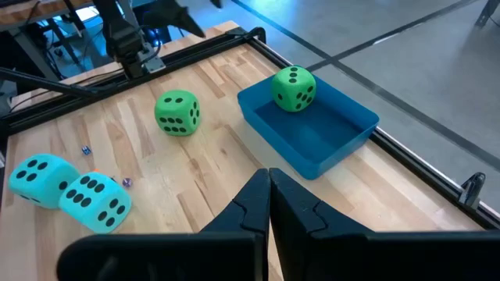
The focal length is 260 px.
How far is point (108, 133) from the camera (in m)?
0.629
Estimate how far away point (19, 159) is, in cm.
59.7
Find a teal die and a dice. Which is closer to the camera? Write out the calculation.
Teal die: pixel (96, 201), depth ≈ 41.1 cm
Dice: pixel (177, 116), depth ≈ 55.2 cm
Comparison: 41.1 < 55.2
Closer to the camera: teal die
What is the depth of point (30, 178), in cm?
45.6
